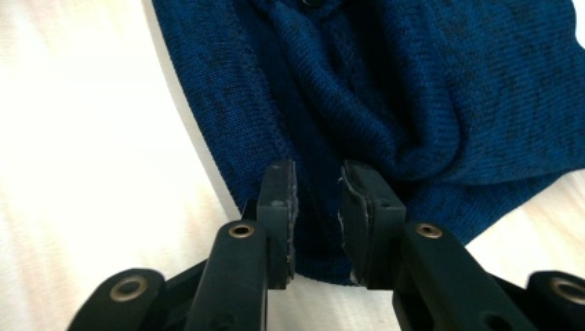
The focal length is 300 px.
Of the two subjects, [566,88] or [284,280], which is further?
[566,88]

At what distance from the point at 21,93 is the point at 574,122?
199mm

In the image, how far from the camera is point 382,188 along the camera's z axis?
0.082m

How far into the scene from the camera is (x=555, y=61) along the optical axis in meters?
0.112

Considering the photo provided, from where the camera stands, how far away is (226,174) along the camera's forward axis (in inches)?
3.83

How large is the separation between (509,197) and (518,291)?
0.239 feet

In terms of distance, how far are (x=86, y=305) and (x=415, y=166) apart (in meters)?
0.089

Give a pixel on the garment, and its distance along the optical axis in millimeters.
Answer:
[428, 88], 89 millimeters

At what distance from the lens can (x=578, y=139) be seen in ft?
0.337

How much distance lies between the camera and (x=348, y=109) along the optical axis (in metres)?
0.101

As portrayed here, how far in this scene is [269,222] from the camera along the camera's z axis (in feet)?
0.240

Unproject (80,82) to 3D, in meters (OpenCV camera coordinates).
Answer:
(-0.084, -0.033, 0.119)

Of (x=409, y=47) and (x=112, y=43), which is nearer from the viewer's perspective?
(x=409, y=47)

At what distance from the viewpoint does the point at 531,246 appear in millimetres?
140

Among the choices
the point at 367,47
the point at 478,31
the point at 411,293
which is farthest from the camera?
the point at 367,47

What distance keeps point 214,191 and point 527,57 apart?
0.127 metres

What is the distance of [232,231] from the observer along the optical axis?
70mm

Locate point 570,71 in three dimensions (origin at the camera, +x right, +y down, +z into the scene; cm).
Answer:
(9.5, -3.2, 10.2)
